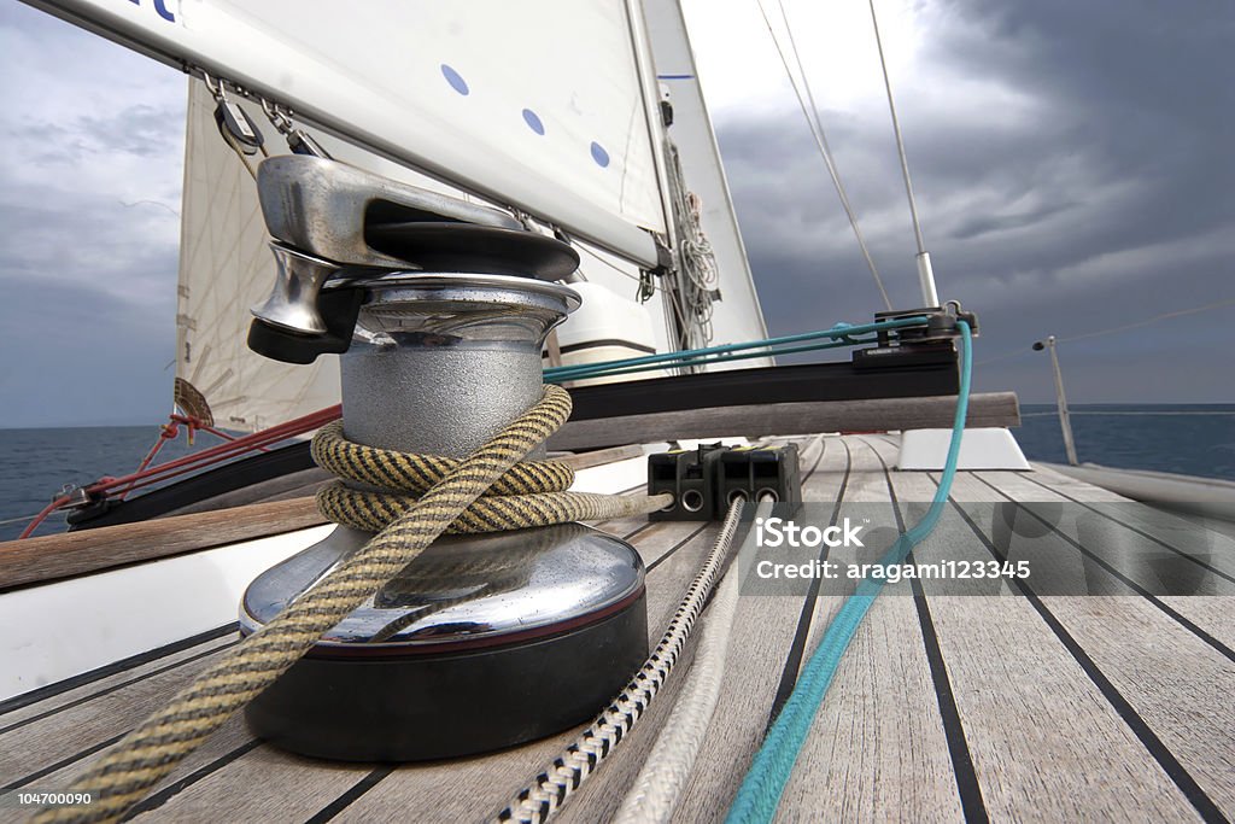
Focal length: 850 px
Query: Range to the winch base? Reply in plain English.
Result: The depth at the winch base is 311 mm.
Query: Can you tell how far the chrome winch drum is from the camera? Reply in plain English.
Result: The distance between the lens and the chrome winch drum is 321 mm.
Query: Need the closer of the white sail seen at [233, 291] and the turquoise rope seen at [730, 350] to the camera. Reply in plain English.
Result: When the white sail seen at [233, 291] and the turquoise rope seen at [730, 350] are compared by distance to the camera, the closer is the turquoise rope.
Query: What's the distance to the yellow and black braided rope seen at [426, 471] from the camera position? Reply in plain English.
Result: From where the picture was taken, the yellow and black braided rope seen at [426, 471] is about 335 mm away.
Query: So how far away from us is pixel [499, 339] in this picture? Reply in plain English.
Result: In this image, the depth of pixel [499, 339] is roughly 354 mm.
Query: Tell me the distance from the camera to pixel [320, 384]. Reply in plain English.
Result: The distance between the lens and pixel [320, 384] is 2163 mm.
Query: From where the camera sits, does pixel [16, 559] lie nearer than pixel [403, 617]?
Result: no
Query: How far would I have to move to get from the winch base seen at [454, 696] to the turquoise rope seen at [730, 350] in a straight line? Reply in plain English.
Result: Between the winch base seen at [454, 696] and the turquoise rope seen at [730, 350], the distance is 709 mm.
